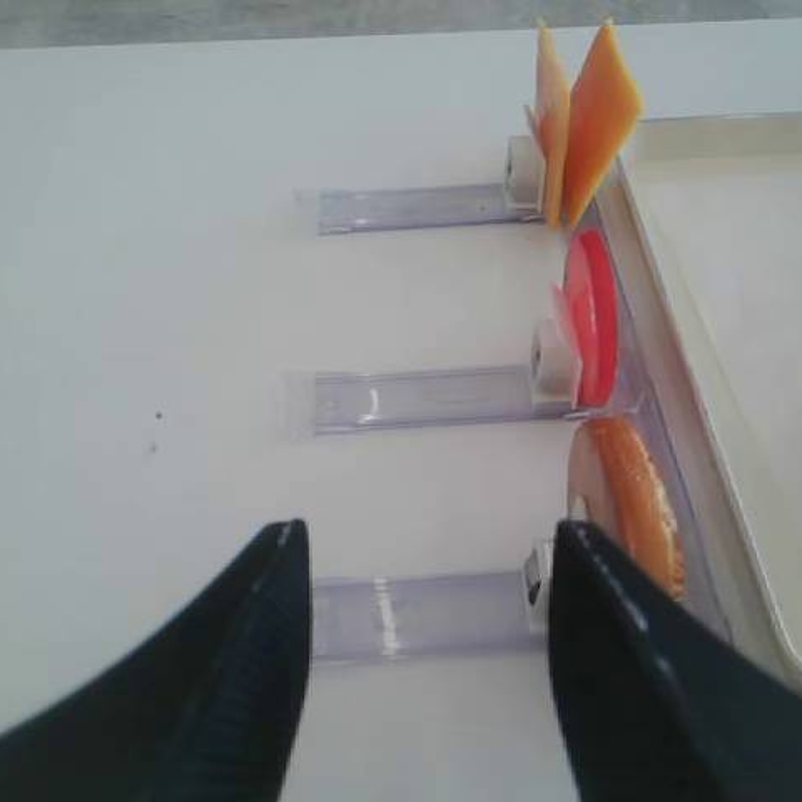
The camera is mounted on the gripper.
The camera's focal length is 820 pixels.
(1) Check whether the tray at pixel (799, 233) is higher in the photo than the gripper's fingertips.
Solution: Yes.
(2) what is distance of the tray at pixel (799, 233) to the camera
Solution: About 478 millimeters.
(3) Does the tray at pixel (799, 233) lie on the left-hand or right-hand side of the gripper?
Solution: Right.
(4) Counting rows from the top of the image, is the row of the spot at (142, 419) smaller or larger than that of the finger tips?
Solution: Smaller.
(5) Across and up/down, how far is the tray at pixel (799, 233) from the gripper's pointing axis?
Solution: Right by 220 millimeters / down by 33 millimeters.
